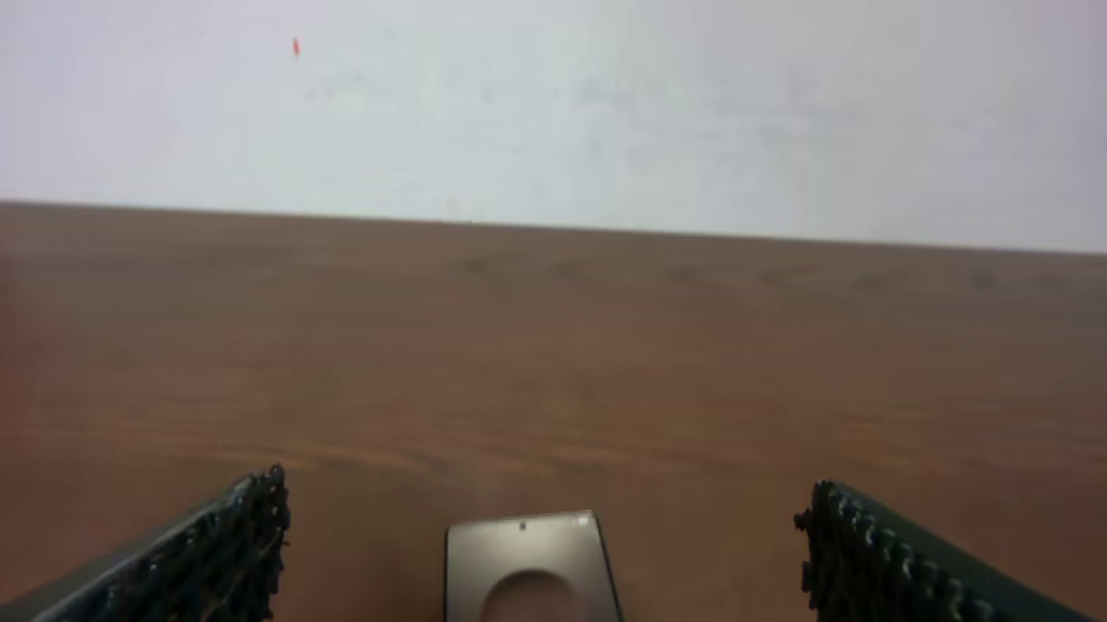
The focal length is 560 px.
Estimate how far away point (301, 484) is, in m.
0.296
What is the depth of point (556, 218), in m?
0.606
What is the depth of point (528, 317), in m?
0.455
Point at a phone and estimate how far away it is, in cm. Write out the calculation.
Pixel: (528, 567)
Endpoints: (445, 566), (609, 566)
Size in the image = 609 − 445 = 164 px
Physical size ≈ 7.8 cm
Depth = focal length × physical size / size in the image = 560 × 7.8 / 164 = 26.6 cm
